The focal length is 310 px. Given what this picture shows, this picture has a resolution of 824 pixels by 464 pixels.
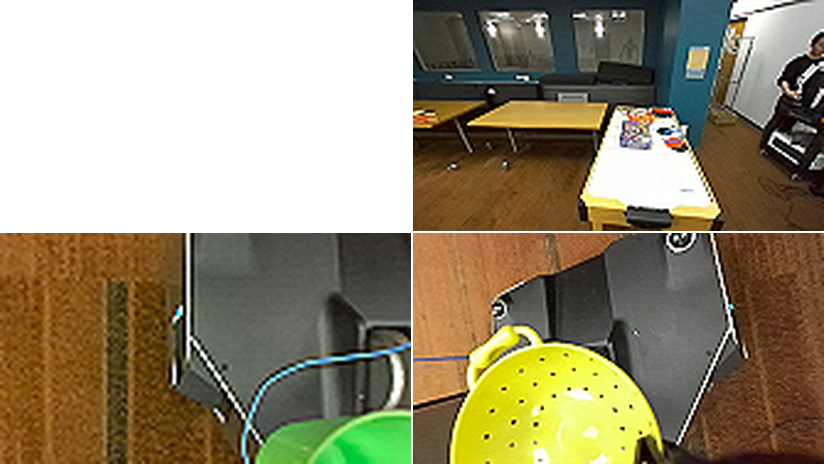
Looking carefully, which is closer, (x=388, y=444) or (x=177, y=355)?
(x=388, y=444)

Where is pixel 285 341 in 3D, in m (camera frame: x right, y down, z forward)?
(0.107, -0.009, 0.420)

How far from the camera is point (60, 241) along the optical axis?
2.171 ft

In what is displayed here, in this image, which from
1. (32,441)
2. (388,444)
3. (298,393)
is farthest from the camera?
(32,441)

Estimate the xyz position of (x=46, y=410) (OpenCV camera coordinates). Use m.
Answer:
(-0.330, 0.130, 0.656)

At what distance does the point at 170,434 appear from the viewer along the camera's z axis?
0.69 m

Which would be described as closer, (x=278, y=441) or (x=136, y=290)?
(x=278, y=441)

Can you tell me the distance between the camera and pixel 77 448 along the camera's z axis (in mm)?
664

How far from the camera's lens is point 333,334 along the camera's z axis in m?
0.43

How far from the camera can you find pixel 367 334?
40.9cm

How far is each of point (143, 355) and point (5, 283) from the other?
12.12 inches

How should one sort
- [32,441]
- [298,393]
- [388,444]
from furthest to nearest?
[32,441]
[298,393]
[388,444]

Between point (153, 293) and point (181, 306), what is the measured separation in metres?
0.29

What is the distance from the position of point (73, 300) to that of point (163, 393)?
271mm

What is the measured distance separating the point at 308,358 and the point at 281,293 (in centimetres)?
9.8

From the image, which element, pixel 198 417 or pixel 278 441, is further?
pixel 198 417

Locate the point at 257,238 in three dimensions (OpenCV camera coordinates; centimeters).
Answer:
(7.2, -15.3, 43.8)

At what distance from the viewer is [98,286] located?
67.0cm

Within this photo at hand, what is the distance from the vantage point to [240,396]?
0.40 metres

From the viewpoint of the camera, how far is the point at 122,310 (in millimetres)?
676

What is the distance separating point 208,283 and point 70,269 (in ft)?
1.25

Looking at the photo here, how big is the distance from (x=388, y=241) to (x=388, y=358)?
0.734 feet

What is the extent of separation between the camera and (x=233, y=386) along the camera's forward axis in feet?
1.30
